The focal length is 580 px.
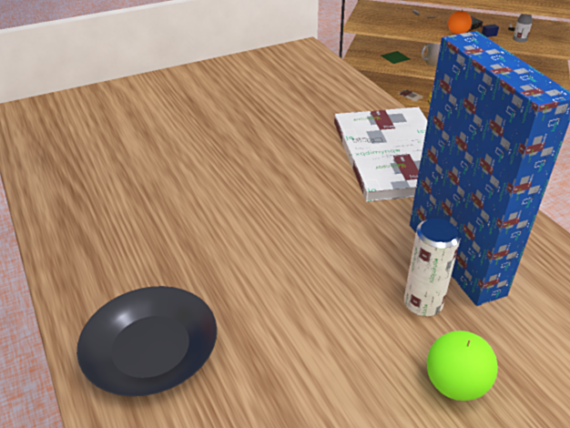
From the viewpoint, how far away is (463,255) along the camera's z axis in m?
0.78

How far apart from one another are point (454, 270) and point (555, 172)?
1529 mm

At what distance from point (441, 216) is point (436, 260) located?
13.2 centimetres

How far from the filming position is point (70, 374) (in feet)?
2.33

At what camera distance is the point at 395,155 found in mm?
1026

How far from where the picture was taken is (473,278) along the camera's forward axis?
0.77m

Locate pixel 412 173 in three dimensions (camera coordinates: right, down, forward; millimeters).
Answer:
(217, -69, 984)

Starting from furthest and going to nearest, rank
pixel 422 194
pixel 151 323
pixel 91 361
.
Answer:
pixel 422 194 → pixel 151 323 → pixel 91 361

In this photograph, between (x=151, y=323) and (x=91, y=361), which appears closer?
(x=91, y=361)

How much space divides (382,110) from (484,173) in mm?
477

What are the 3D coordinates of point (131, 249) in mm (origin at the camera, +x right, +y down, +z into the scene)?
(-229, 53, 880)

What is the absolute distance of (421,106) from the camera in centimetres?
221.5

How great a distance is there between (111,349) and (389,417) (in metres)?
0.35

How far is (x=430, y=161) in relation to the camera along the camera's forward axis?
0.81 metres

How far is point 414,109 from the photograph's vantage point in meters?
1.15

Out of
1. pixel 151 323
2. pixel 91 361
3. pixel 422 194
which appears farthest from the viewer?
pixel 422 194

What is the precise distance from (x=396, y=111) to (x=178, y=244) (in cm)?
52.0

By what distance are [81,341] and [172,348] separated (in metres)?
0.11

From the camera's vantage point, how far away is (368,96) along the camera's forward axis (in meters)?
1.23

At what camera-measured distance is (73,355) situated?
0.73m

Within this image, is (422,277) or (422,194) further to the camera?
(422,194)

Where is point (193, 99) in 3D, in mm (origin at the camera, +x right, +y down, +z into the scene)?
(-190, -237, 1226)
